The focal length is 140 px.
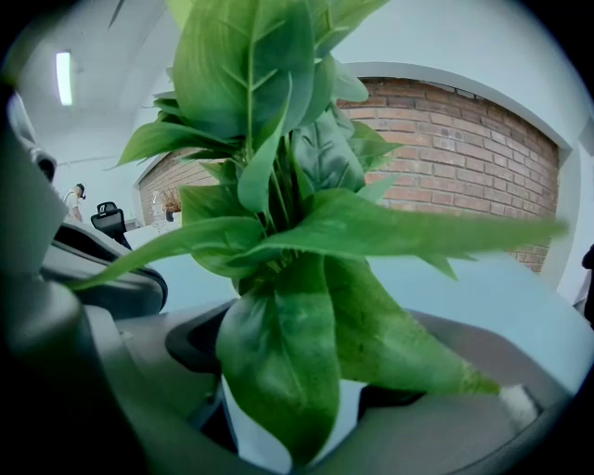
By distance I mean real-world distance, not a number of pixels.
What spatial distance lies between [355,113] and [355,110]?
1.4 centimetres

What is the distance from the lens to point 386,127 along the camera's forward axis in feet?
1.399

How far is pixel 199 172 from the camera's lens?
87.4 centimetres

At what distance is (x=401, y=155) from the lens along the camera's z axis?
44.1cm

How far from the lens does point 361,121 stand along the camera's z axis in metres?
0.457

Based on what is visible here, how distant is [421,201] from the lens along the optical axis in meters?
0.459

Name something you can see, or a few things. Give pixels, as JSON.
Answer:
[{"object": "white pot", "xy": [355, 404]}]

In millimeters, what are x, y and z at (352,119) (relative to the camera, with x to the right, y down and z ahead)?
(221, -485, 465)

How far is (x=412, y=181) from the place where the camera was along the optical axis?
45.4 cm

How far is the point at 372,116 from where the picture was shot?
43.1 cm

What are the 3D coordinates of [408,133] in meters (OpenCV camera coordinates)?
(0.437, -0.409, 0.398)

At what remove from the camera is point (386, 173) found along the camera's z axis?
1.596 feet
